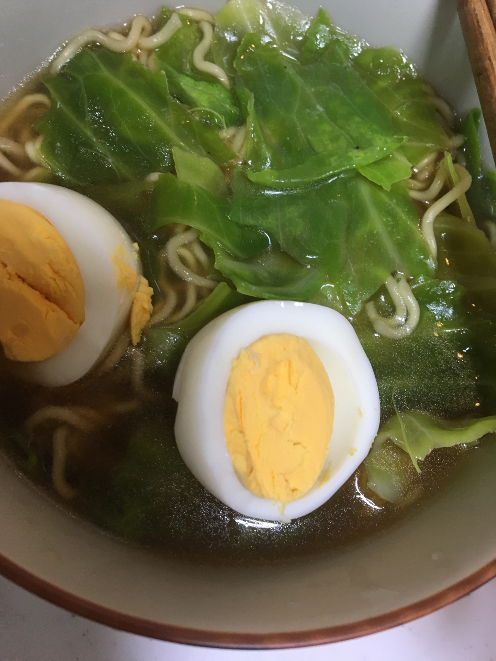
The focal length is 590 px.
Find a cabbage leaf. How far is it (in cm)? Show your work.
Position in the image: (299, 236)
Opposite edges: (152, 216), (428, 250)
Apparent size = √((428 − 152)² + (250 − 216)²) = 278 px
Real size ≈ 7.3 cm
Distance = focal length × real size ÷ apparent size = 590 × 7.3 ÷ 278 = 15.5 cm
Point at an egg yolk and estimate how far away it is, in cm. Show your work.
Position in the image: (277, 417)
Opposite edges: (277, 500), (279, 335)
Apparent size = √((279 − 277)² + (500 − 335)²) = 165 px
Real size ≈ 3.6 cm
Distance = focal length × real size ÷ apparent size = 590 × 3.6 ÷ 165 = 12.9 cm
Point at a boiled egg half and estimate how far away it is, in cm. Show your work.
Position in the image: (274, 408)
Opposite edges: (256, 517), (294, 302)
Apparent size = √((294 − 256)² + (517 − 302)²) = 218 px
Real size ≈ 4.8 cm
Distance = focal length × real size ÷ apparent size = 590 × 4.8 ÷ 218 = 13.0 cm
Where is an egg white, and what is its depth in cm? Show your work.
Position in the image: (212, 388)
Opposite edges: (180, 453), (363, 350)
Apparent size = √((363 − 180)² + (453 − 350)²) = 210 px
Real size ≈ 4.8 cm
Distance = focal length × real size ÷ apparent size = 590 × 4.8 ÷ 210 = 13.5 cm
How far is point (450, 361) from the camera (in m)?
0.159
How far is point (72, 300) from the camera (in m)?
0.132
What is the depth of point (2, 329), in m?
0.132
